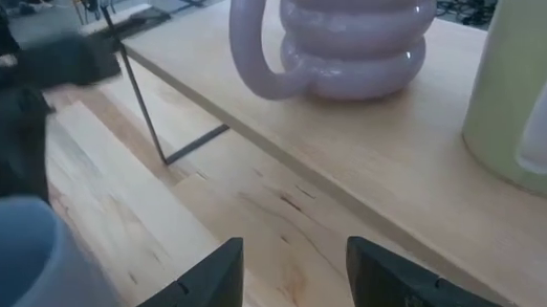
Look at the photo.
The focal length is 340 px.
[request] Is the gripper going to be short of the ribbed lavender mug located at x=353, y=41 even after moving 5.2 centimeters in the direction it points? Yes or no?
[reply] Yes.
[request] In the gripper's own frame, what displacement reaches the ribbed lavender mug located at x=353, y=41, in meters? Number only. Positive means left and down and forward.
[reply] [-0.037, -0.066, 0.098]
